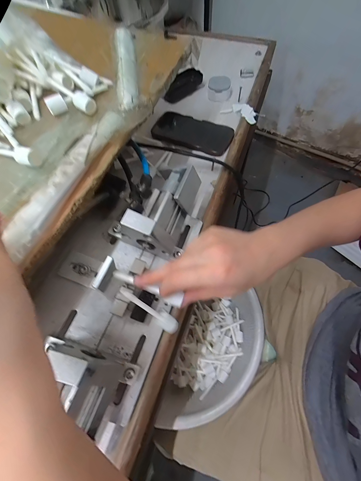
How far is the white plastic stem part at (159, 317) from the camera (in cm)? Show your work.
Opposite edges: (122, 286), (176, 332)
Actual size ≈ 8.5 cm
Size in pixels = sqrt((176 - 122)^2 + (332 - 286)^2) = 71 px
Focal length ≈ 210 px
Distance from the camera = focal length * actual size / size in pixels = 210 * 8.5 / 71 = 25.1 cm
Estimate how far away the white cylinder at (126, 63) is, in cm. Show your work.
Opposite edges: (123, 26), (128, 110)
Actual size ≈ 11.7 cm
Size in pixels = sqrt((128 - 123)^2 + (110 - 26)^2) = 84 px
Distance from the camera = focal length * actual size / size in pixels = 210 * 11.7 / 84 = 29.2 cm
